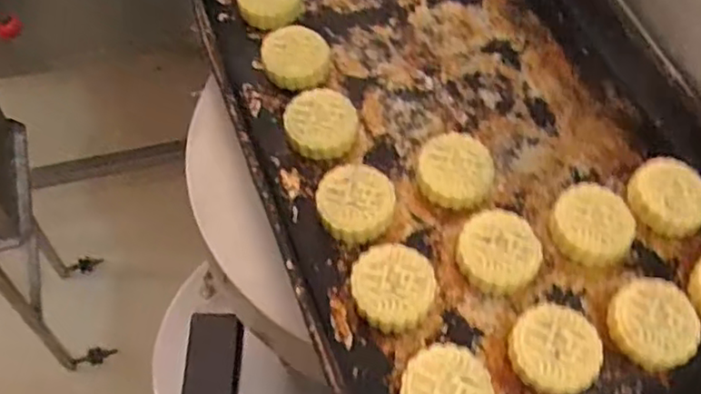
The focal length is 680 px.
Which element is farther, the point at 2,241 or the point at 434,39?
the point at 2,241

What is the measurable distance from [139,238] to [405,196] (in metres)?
1.352

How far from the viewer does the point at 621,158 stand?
629 mm

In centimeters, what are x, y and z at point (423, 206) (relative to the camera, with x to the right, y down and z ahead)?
(6.5, 0.8, 60.3)

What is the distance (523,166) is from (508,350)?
18.0 centimetres

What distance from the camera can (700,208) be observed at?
1.900 feet

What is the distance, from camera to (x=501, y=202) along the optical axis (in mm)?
602

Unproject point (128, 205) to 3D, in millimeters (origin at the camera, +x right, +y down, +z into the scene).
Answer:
(-577, 22, 1761)

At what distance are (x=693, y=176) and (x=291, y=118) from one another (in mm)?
359

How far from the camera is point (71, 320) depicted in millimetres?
1563

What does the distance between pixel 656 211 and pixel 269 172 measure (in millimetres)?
341

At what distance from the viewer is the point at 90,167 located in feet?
5.388

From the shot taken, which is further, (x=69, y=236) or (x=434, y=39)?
(x=69, y=236)

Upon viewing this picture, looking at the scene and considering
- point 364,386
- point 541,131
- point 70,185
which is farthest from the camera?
point 70,185

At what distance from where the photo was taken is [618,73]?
2.240ft

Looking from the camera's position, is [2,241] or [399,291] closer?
[399,291]

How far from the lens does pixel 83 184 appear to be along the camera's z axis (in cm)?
163.4

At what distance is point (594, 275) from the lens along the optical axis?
0.568 meters

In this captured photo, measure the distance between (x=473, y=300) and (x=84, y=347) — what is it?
131.5cm

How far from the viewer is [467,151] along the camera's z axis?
602mm

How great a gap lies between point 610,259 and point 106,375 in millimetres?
1410

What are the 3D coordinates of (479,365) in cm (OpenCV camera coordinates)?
(9.6, 12.5, 50.2)

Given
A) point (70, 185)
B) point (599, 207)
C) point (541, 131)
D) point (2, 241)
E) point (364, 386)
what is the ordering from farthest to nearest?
point (70, 185)
point (2, 241)
point (541, 131)
point (599, 207)
point (364, 386)
